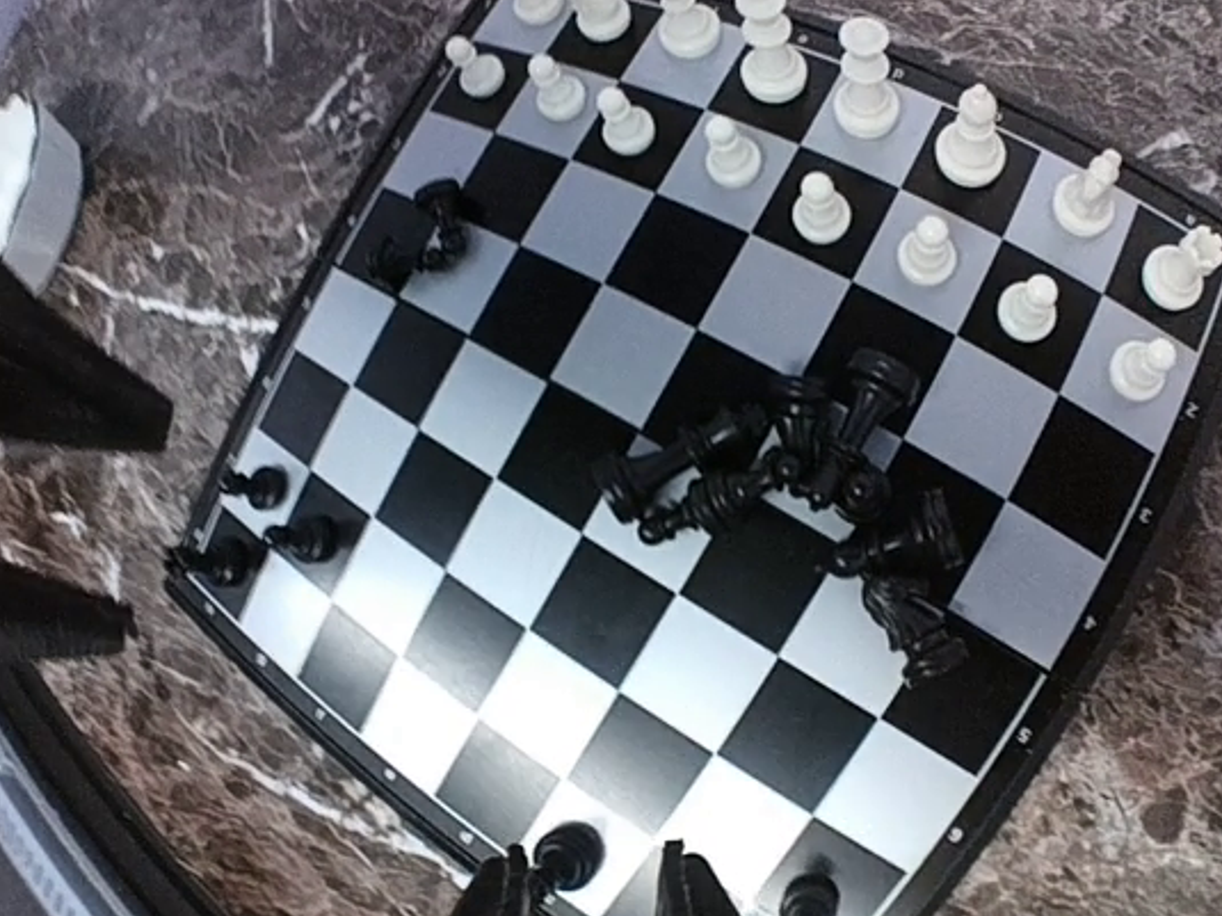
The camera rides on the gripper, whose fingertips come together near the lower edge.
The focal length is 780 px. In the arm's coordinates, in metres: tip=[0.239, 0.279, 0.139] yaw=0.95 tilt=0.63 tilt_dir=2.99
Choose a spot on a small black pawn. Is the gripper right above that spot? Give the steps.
Small black pawn: pixel (263, 487)
Where the gripper would land: (728, 728)
Gap right in the picture ≈ -0.153 m
Gap up in the picture ≈ 0.070 m
Picture right, in the arm's axes = (cos(yaw), sin(yaw)) = (cos(0.95), sin(0.95)) = (0.582, 0.813)
Picture up, in the arm's axes = (-sin(yaw), cos(yaw)) = (-0.813, 0.582)
Move = gap right × picture right + gap up × picture up = -0.153 × (0.582, 0.813) + 0.070 × (-0.813, 0.582) = (-0.146, -0.084) m
Goal = tip + move = (0.239, 0.279) + (-0.146, -0.084) = (0.093, 0.195) m
Length of the move = √((-0.146)² + (-0.084)²) = 0.168 m
Lined up (within 0.02 m)? 0.168 ≥ 0.02, so no
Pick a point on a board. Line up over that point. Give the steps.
Board: pixel (524, 670)
Where the gripper would land: (728, 728)
Gap right in the picture ≈ -0.059 m
Gap up in the picture ≈ 0.014 m
Picture right, in the arm's axes = (cos(yaw), sin(yaw)) = (cos(0.95), sin(0.95)) = (0.582, 0.813)
Picture up, in the arm's axes = (-sin(yaw), cos(yaw)) = (-0.813, 0.582)
Move = gap right × picture right + gap up × picture up = -0.059 × (0.582, 0.813) + 0.014 × (-0.813, 0.582) = (-0.046, -0.040) m
Goal = tip + move = (0.239, 0.279) + (-0.046, -0.040) = (0.193, 0.239) m
Length of the move = √((-0.046)² + (-0.040)²) = 0.061 m
Lined up before the move (within 0.02 m)? 0.061 ≥ 0.02, so no
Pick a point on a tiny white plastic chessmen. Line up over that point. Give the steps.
Tiny white plastic chessmen: pixel (1031, 304)
Where the gripper would land: (728, 728)
Gap right in the picture ≈ 0.082 m
Gap up in the picture ≈ 0.103 m
Picture right, in the arm's axes = (cos(yaw), sin(yaw)) = (cos(0.95), sin(0.95)) = (0.582, 0.813)
Picture up, in the arm's axes = (-sin(yaw), cos(yaw)) = (-0.813, 0.582)
Move = gap right × picture right + gap up × picture up = 0.082 × (0.582, 0.813) + 0.103 × (-0.813, 0.582) = (-0.036, 0.127) m
Goal = tip + move = (0.239, 0.279) + (-0.036, 0.127) = (0.203, 0.406) m
Length of the move = √((-0.036)² + 0.127²) = 0.132 m
Lined up before the move (within 0.02 m)? 0.132 ≥ 0.02, so no
